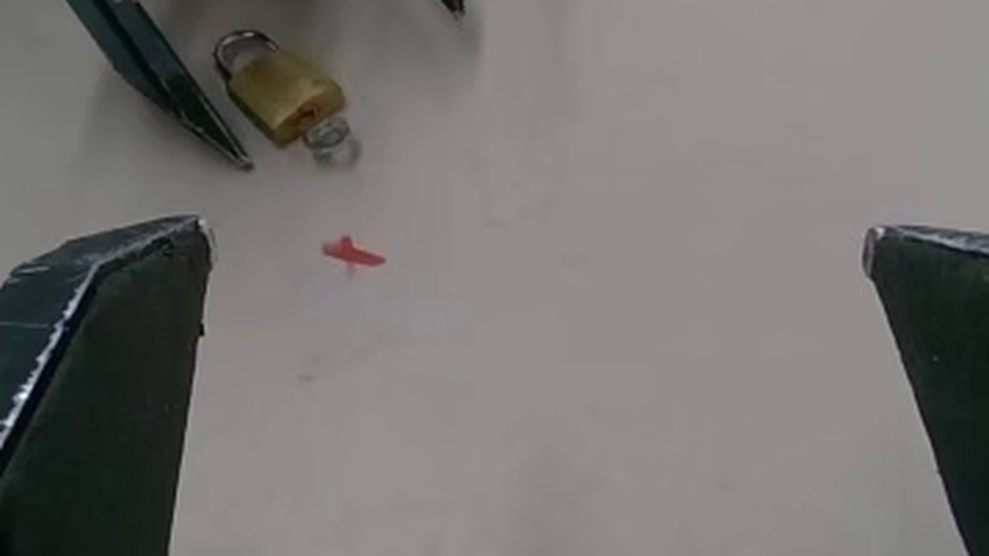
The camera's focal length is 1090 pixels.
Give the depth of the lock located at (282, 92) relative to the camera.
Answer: That's 27.6 cm.
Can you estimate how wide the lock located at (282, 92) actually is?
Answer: It's about 2.3 cm across.
